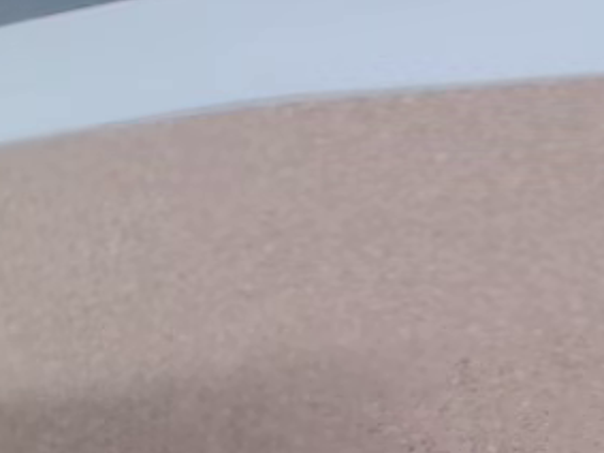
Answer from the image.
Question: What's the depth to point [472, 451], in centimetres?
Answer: roughly 30.6 cm

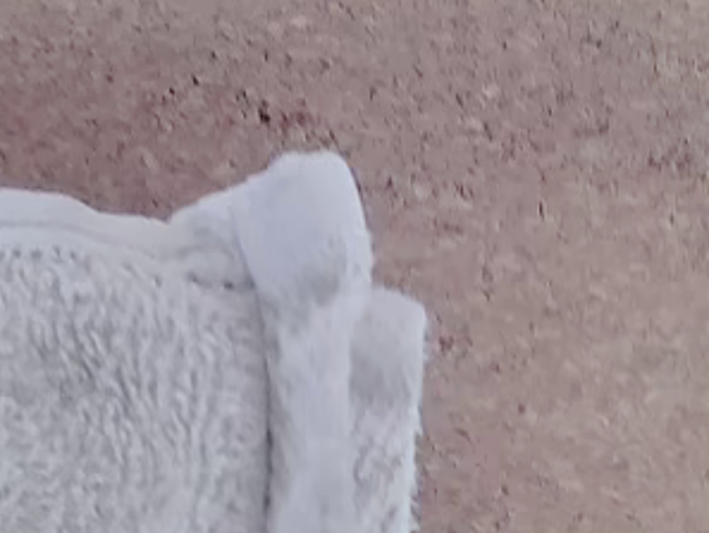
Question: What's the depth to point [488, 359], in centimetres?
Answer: roughly 15.8 cm

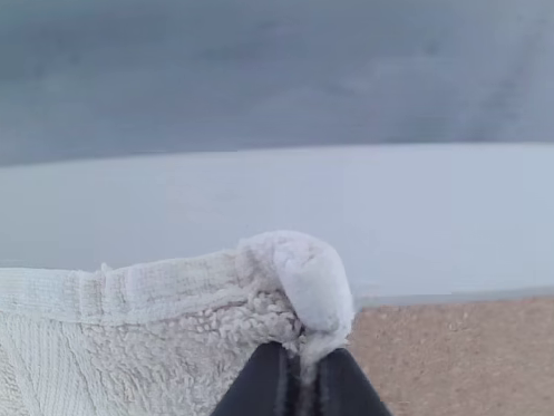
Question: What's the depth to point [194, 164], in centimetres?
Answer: roughly 21.6 cm

